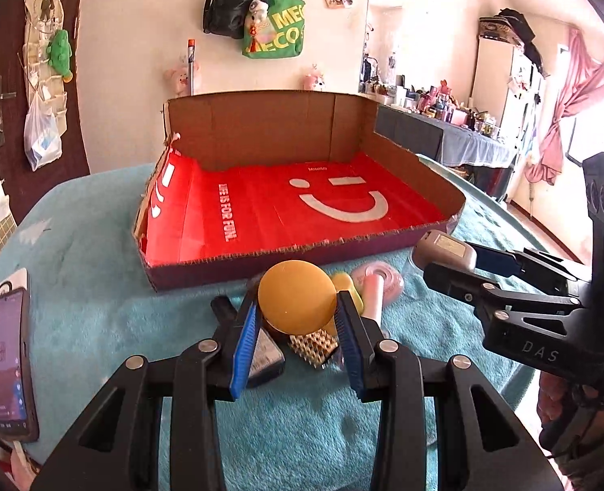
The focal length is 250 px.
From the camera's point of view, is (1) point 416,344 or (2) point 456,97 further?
(2) point 456,97

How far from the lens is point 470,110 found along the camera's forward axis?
4.707ft

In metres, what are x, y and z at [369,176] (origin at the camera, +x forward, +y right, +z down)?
(0.424, 0.121, -0.123)

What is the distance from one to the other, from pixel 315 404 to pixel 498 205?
0.52m

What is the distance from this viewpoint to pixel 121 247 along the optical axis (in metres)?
0.24

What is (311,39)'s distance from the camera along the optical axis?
1.08 metres

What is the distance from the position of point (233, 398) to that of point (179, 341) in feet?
0.42

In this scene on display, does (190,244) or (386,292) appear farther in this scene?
(190,244)

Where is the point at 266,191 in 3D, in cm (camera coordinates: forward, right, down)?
(34.7, -5.0, -7.6)

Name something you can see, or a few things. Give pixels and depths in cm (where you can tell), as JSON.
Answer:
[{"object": "pink round case", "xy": [393, 285], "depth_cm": 20.8}, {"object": "phone", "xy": [9, 364]}]

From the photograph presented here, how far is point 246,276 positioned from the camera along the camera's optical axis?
0.22 metres

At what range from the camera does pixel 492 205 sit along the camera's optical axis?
0.41 m

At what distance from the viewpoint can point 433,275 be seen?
14.4 centimetres

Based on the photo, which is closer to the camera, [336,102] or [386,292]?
[386,292]

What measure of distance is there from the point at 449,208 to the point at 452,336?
177mm

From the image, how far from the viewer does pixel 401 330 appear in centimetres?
19.4

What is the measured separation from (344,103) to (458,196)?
257 millimetres

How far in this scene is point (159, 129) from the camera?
1.11 m
